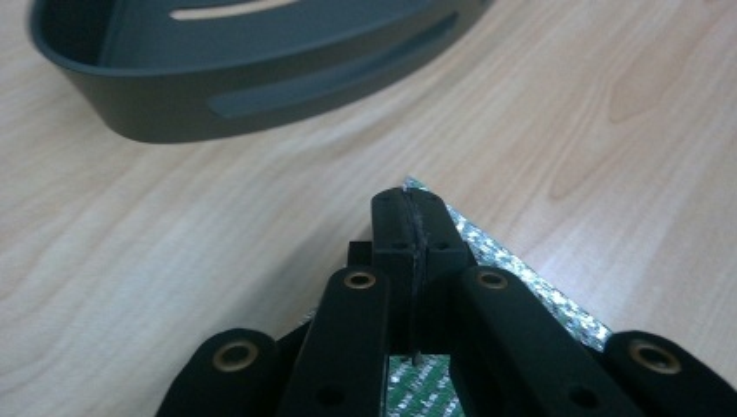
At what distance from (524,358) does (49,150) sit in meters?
0.180

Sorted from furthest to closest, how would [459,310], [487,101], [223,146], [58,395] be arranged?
[487,101] → [223,146] → [58,395] → [459,310]

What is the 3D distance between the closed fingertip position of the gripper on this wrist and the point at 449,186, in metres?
0.054

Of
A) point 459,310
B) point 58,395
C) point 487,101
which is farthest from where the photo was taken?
point 487,101

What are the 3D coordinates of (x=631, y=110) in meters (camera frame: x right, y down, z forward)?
(0.131, -0.049, 0.186)

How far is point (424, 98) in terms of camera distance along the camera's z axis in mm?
175

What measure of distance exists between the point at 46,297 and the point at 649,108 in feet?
0.884

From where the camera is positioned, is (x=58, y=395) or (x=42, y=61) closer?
(x=58, y=395)

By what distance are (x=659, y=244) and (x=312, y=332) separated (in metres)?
0.166

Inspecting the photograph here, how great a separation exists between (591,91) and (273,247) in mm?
171

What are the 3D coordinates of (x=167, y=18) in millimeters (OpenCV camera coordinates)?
(-94, -89, 175)

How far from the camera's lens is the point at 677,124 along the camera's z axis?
0.186m

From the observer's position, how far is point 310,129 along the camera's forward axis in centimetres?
16.2

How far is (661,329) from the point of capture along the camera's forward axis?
0.146 meters

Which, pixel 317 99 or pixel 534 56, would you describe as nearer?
pixel 317 99

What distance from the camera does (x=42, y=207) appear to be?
138 millimetres

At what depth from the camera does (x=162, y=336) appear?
12.6 centimetres

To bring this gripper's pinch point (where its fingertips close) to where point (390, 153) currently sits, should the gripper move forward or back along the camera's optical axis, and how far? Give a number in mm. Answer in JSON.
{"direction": "forward", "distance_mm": 48}

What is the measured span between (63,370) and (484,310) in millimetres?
134

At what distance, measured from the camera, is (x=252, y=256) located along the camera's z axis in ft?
0.458

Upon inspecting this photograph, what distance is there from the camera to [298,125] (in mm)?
162

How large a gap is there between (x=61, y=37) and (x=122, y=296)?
9.3 cm

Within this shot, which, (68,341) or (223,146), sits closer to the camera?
(68,341)

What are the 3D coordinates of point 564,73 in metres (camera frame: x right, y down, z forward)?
(0.099, -0.068, 0.190)

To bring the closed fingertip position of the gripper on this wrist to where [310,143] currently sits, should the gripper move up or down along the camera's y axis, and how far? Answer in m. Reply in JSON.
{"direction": "up", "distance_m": 0.035}

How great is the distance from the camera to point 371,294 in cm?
7.0

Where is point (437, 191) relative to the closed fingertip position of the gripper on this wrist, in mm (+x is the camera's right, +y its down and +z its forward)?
(19, -14, 44)
